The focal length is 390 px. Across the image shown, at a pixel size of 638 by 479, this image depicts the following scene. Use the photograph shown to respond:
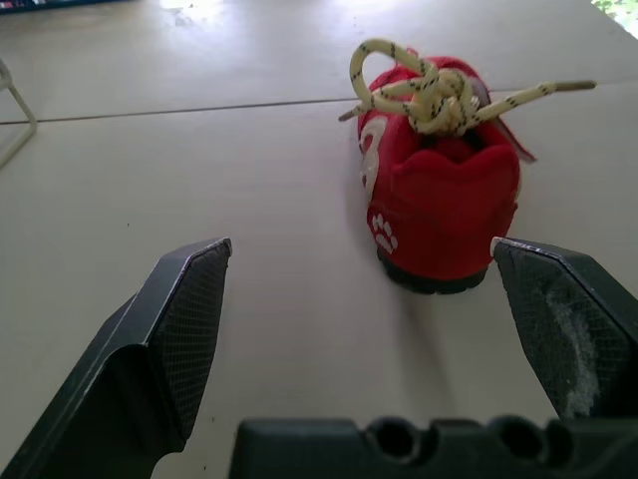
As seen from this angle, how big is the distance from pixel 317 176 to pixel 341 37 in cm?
20.9

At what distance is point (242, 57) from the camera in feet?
1.141

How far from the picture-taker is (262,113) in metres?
0.280

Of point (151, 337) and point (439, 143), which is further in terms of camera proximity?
point (439, 143)

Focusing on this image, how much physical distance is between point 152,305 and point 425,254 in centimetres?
11.4

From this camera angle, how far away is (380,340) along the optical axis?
0.157 metres

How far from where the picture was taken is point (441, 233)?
0.480 ft

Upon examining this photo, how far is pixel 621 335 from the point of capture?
0.059 m

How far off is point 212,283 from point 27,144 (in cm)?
26.5

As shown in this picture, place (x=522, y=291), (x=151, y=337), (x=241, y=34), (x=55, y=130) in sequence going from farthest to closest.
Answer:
1. (x=241, y=34)
2. (x=55, y=130)
3. (x=522, y=291)
4. (x=151, y=337)

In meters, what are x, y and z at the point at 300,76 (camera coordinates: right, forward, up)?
(-0.012, 0.318, 0.131)

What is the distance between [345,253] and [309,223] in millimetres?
28

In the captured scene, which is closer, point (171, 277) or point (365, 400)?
point (171, 277)

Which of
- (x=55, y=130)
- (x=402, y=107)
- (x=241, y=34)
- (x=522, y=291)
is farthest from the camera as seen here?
(x=241, y=34)

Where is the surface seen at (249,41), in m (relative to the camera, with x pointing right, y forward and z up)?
(-0.063, 0.371, 0.187)

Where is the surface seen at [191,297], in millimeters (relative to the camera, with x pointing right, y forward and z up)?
(-24, 74, -11)

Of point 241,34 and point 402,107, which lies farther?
point 241,34

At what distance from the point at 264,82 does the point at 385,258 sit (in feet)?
0.660

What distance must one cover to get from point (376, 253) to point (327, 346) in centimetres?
5.3

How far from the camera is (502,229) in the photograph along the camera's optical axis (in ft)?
0.505

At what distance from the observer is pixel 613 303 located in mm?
64

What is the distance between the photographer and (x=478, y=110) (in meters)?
0.144

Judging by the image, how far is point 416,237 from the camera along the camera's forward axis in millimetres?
152
